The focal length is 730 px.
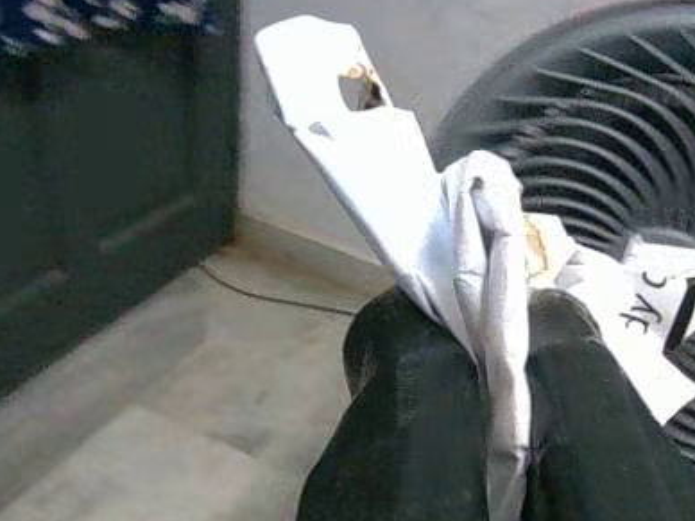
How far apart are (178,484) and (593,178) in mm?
838

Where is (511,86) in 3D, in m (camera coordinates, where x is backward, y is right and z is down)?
(-0.340, 0.077, -0.081)

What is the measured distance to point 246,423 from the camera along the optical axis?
1.12 m

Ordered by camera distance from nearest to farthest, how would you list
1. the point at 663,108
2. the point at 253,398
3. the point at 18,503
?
the point at 663,108 < the point at 18,503 < the point at 253,398

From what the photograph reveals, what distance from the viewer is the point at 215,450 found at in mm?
1073

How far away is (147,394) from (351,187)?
1136 mm

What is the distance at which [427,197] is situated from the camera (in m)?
0.08

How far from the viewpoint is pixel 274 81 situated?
9.2 centimetres

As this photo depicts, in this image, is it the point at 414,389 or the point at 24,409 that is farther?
the point at 24,409

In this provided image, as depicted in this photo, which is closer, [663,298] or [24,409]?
[663,298]

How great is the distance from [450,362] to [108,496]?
1030 millimetres

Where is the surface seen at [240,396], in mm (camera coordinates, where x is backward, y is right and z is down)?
(-1167, -165, 216)

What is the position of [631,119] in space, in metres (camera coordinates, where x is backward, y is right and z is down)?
(-0.325, 0.129, -0.064)

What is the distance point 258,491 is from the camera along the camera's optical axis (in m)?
1.02

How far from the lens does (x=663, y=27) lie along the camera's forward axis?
0.31m

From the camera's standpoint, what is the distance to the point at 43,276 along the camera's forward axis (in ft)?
3.65

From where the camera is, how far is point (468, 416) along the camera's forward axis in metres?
0.06

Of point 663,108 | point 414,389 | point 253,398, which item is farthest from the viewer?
point 253,398

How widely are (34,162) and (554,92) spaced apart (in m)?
0.87

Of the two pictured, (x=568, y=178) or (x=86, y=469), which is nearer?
(x=568, y=178)

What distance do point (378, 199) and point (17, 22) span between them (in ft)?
3.03

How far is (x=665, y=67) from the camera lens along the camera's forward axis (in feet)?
1.04

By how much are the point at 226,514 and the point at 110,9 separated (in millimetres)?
689
